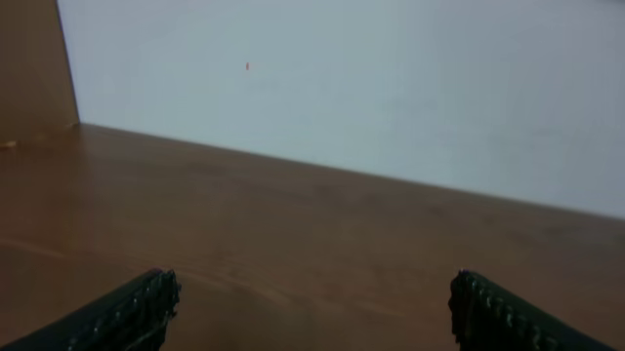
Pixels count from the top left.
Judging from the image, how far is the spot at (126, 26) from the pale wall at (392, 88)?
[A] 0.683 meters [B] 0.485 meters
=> B
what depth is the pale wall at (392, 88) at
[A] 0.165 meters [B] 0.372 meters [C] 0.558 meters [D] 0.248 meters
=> C
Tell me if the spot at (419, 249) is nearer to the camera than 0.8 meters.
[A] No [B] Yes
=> B
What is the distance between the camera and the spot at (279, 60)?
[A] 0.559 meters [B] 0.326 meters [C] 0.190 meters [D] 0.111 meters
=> A
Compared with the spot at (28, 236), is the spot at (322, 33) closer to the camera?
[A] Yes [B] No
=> B
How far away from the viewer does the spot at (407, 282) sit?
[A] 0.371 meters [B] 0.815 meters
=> A
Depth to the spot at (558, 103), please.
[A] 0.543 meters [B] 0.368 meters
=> A
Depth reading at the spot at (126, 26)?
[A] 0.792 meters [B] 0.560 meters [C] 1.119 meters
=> B
